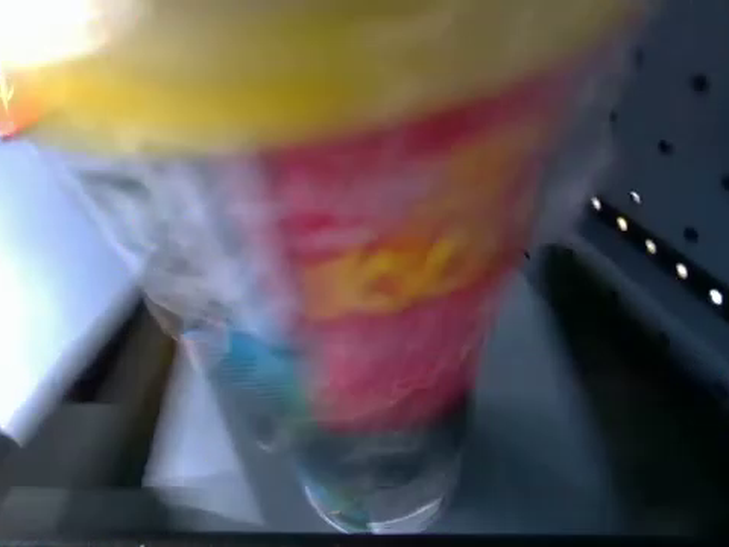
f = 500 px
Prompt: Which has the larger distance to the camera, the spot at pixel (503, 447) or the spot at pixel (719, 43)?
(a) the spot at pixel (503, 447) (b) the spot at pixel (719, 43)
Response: a

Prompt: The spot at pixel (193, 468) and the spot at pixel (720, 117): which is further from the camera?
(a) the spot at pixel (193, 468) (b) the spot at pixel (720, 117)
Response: a

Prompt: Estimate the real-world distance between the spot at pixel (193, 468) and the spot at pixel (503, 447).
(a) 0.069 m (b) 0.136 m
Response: b

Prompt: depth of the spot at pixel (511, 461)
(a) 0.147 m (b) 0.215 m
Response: b

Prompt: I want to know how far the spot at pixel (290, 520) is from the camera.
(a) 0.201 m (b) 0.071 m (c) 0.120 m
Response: a

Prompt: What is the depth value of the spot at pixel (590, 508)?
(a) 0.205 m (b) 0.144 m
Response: a

